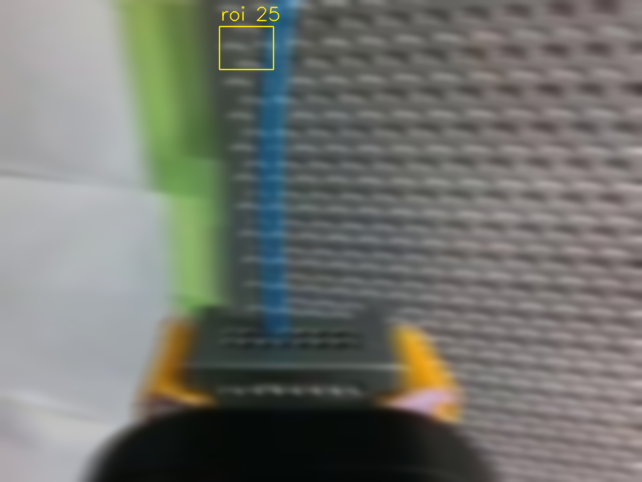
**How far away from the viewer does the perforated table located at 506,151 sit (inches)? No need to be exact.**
As far as I can tell, the perforated table located at 506,151 is 14 inches from the camera.

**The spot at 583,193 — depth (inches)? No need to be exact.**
The scene depth at the spot at 583,193 is 14 inches.

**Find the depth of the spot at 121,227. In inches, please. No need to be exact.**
The spot at 121,227 sits 17 inches from the camera.

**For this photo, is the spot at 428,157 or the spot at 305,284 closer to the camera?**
Between the spot at 428,157 and the spot at 305,284, the one that comes first in depth is the spot at 428,157.

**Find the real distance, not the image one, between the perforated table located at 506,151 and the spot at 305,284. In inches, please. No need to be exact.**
From the perforated table located at 506,151 to the spot at 305,284 it is 6 inches.

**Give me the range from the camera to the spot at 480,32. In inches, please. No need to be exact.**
The camera sees the spot at 480,32 at a depth of 13 inches.

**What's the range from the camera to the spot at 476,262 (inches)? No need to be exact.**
The distance from the camera to the spot at 476,262 is 15 inches.

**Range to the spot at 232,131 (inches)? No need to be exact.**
The distance from the camera to the spot at 232,131 is 15 inches.

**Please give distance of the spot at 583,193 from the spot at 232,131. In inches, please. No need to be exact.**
Measured in 3D, the distance from the spot at 583,193 to the spot at 232,131 is 8 inches.

